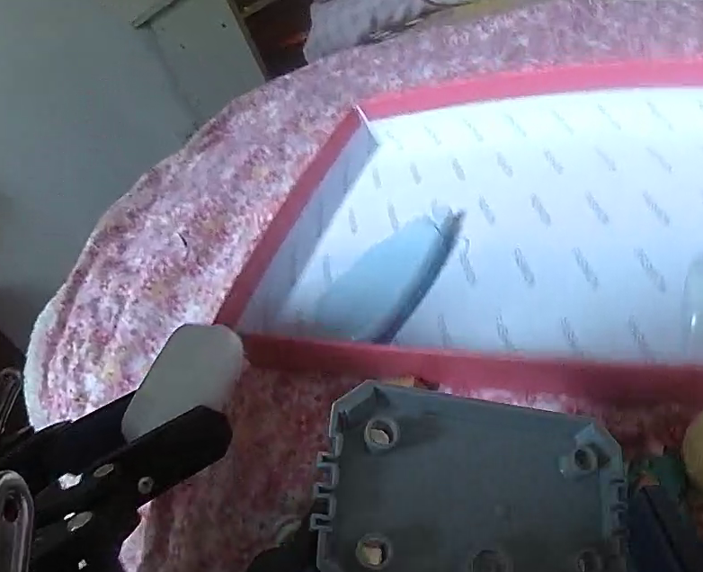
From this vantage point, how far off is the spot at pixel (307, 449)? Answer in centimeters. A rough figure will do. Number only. 22
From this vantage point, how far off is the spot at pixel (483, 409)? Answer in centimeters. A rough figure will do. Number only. 11
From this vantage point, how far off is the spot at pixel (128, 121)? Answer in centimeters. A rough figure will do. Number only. 153
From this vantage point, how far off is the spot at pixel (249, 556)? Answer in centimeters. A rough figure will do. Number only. 21
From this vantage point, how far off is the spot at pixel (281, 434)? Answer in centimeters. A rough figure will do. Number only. 24
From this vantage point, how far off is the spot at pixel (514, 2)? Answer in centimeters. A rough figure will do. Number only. 68
